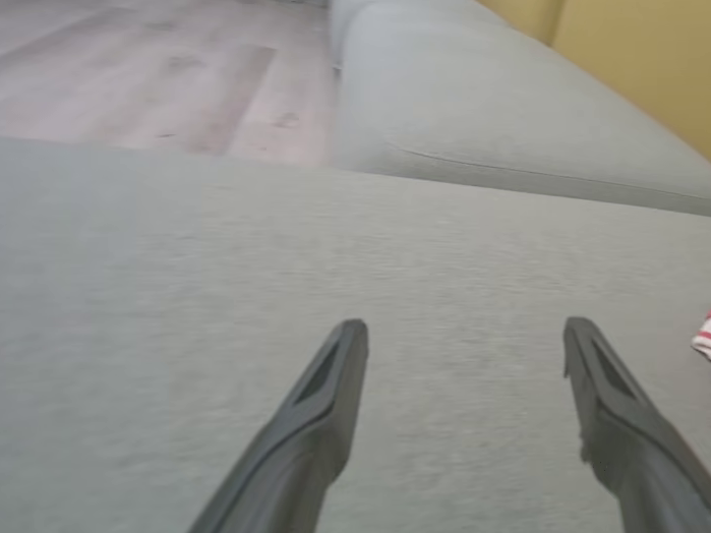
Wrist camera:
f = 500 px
How do point 263,205 and point 47,476 compare, which is closer to the camera?
A. point 47,476 B. point 263,205
Answer: A. point 47,476
Need the farther of point 124,462 and point 649,181 from the camera.
A. point 124,462 B. point 649,181
Answer: B. point 649,181
Compute the norm of the vector from point 649,181 to point 47,476.
A. 0.64 m B. 1.33 m
Answer: A. 0.64 m
